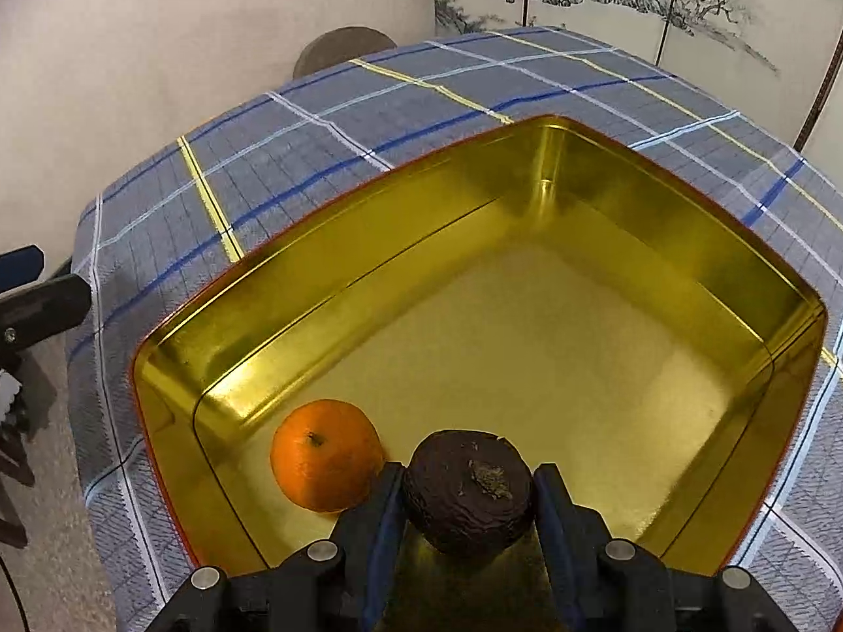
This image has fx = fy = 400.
<question>Before I do anything, I need to know how wide the dark brown wrinkled fruit near (x=465, y=483) is. [mm] Just the number.</question>
<answer>35</answer>
<question>What's the camera depth reading for the dark brown wrinkled fruit near (x=465, y=483) (mm)? Just the number.</question>
<answer>102</answer>
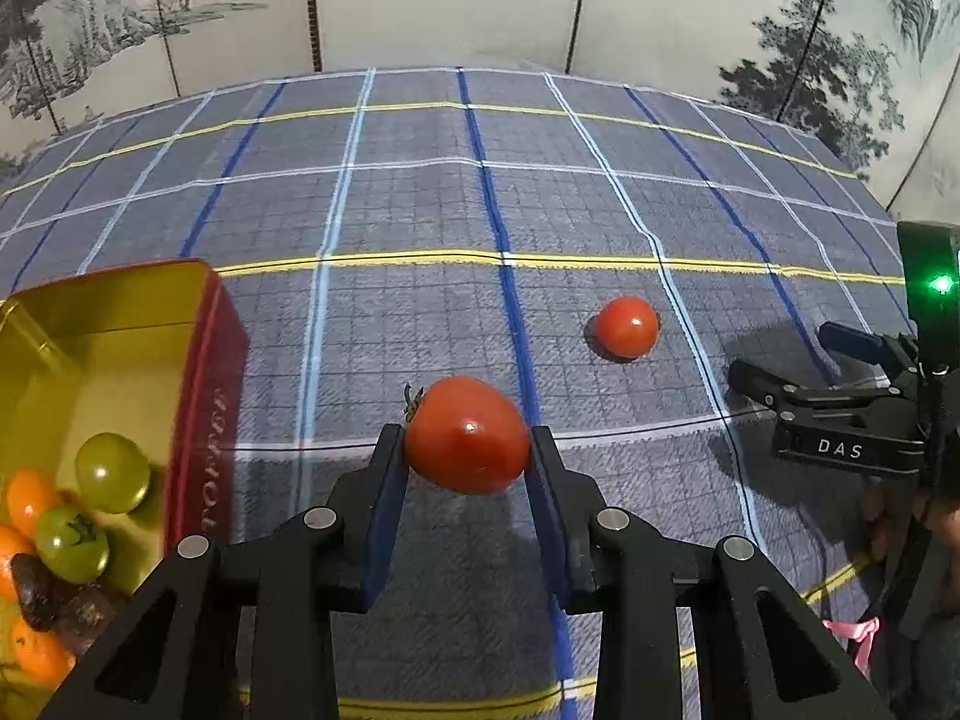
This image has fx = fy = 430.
<question>Before I do anything, I need to know how wide the red tomato near (x=468, y=437) is. [mm] Just the number.</question>
<answer>32</answer>
<question>What's the camera depth reading for the red tomato near (x=468, y=437) (mm)? Just the number.</question>
<answer>100</answer>
